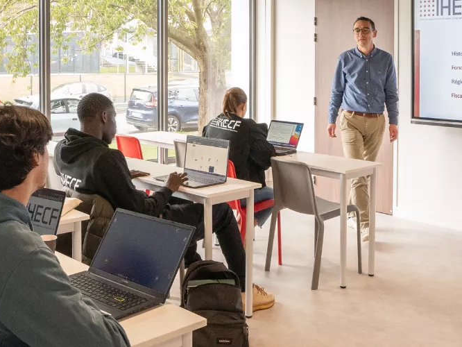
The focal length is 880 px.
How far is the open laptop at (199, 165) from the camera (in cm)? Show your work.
Edges: (176, 163), (231, 163)
Physical size ≈ 26.9 cm
Size in the image = 231 - 176 = 55 px
Depth = focal length × physical size / size in the image = 880 × 26.9 / 55 = 430.4 cm
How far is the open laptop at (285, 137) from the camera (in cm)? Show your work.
Edges: (266, 137), (300, 137)
Physical size ≈ 20.8 cm
Size in the image = 300 - 266 = 34 px
Depth = focal length × physical size / size in the image = 880 × 20.8 / 34 = 538.4 cm
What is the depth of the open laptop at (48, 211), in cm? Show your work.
Edges: (45, 188), (45, 235)
Physical size ≈ 16.0 cm
Size in the image = 235 - 188 = 47 px
Depth = focal length × physical size / size in the image = 880 × 16.0 / 47 = 299.6 cm
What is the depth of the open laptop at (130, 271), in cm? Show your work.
Edges: (182, 224), (114, 319)
Physical size ≈ 31.0 cm
Size in the image = √((182 - 114)² + (319 - 224)²) = 117 px
Depth = focal length × physical size / size in the image = 880 × 31.0 / 117 = 233.2 cm
